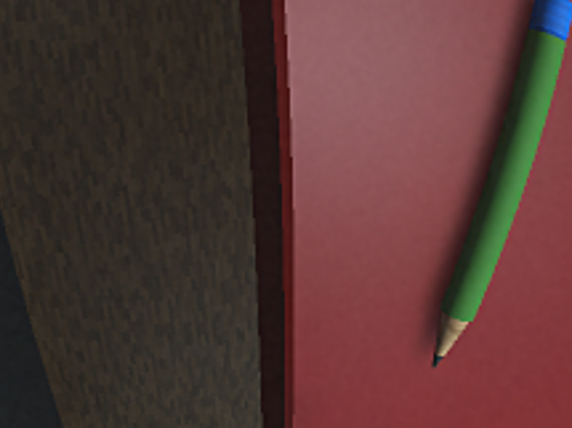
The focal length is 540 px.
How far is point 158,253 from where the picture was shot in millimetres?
1083

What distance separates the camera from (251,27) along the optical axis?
0.406 feet

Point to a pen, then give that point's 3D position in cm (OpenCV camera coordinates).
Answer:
(506, 166), at (5.5, -1.3, 12.9)

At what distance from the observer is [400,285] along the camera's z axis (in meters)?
0.14

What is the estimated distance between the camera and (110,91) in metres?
0.94

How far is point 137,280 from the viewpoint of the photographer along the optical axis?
3.567 ft

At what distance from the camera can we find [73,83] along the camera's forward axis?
91.1 cm

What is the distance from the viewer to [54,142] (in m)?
0.94

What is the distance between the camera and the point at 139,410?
120.7 centimetres
